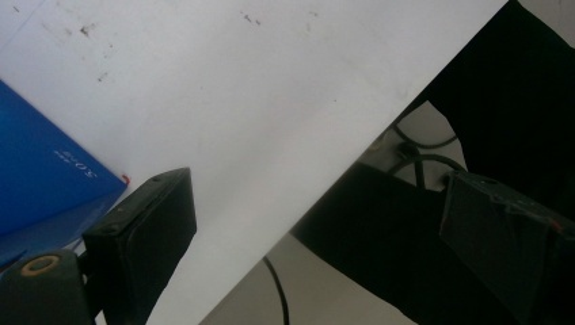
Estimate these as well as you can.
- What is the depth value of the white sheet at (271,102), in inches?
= 10.8
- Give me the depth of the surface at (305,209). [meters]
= 0.287
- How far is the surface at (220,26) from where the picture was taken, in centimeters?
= 26.4
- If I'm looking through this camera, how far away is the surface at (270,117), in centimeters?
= 27.6
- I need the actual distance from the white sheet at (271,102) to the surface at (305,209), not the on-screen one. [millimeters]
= 107
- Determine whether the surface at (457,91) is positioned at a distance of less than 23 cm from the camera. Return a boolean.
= false
